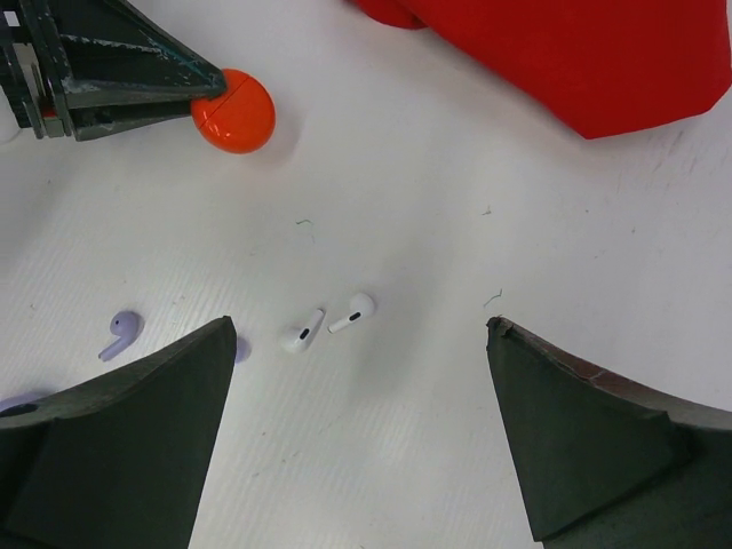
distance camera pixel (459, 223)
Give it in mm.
303 mm
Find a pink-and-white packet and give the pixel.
This image doesn't seem to have a pink-and-white packet in it.
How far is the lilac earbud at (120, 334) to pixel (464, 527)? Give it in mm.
244 mm
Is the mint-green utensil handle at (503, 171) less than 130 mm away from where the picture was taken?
I don't see any mint-green utensil handle in this image.
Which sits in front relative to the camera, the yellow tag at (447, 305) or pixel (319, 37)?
I'd need a view that shows the yellow tag, and this one doesn't.
